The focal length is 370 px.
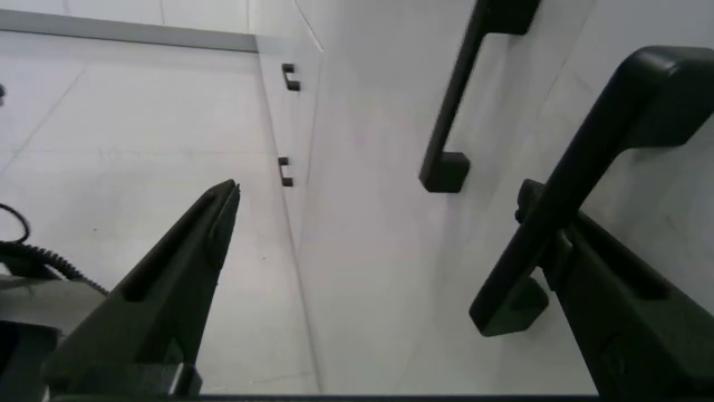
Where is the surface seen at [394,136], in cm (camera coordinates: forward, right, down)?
(24.9, 2.8, -4.5)

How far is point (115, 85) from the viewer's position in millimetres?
1473

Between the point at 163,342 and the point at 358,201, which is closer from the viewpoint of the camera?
the point at 163,342

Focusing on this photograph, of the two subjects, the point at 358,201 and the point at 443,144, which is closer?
the point at 443,144

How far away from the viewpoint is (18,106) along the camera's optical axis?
4.263 feet

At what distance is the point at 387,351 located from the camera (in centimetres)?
27.2

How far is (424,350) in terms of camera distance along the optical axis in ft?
0.71

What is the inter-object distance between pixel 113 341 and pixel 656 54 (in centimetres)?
11.5

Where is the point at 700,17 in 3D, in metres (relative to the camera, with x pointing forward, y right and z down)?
(0.086, 0.084, -0.045)

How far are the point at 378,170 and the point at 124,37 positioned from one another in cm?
186.9

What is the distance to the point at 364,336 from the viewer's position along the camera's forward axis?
0.33m

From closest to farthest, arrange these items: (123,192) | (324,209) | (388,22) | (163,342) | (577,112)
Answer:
(163,342) < (577,112) < (388,22) < (324,209) < (123,192)

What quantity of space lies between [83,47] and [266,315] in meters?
1.75

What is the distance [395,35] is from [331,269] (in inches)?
11.79

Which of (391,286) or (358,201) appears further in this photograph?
(358,201)

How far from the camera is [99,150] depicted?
3.715 feet

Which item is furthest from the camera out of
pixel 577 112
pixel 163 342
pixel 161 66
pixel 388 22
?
pixel 161 66

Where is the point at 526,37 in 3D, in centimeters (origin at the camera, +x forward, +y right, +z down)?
(13.7, 6.6, -6.3)

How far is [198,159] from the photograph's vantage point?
3.738ft

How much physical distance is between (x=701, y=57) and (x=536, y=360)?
0.355ft

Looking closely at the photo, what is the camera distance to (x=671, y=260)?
3.68 inches

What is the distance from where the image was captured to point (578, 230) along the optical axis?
0.308ft

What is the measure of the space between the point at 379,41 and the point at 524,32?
151mm
